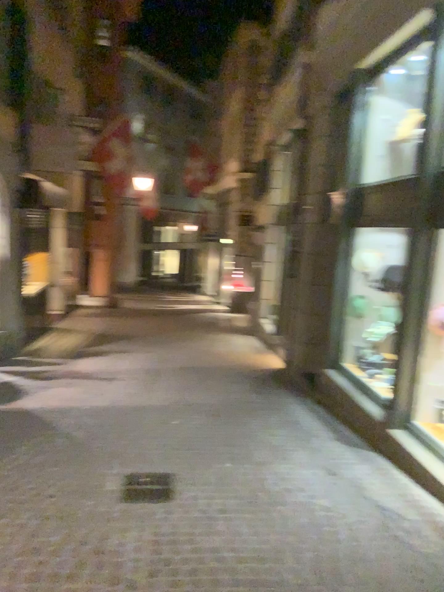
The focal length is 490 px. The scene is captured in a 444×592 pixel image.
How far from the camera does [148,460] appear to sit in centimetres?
420

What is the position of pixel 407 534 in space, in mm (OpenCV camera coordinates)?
(1206, 1587, 3184)

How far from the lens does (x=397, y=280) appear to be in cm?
466

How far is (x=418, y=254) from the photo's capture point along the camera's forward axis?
4.38 m

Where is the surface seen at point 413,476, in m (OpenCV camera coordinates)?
(1.57, 1.52, 3.99)

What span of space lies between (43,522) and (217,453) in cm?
172

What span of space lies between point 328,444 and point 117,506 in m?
2.25

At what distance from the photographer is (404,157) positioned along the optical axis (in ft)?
14.9

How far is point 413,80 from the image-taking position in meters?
4.57

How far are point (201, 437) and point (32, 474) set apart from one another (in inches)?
63.8

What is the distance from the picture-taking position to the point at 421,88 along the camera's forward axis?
439 centimetres

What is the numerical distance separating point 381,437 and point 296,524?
1.68 meters

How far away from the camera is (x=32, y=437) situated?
4.51 m

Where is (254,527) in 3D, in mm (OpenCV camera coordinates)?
(216, 1546, 3191)

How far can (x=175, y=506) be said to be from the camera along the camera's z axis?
343cm

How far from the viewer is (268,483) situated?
3.86 m
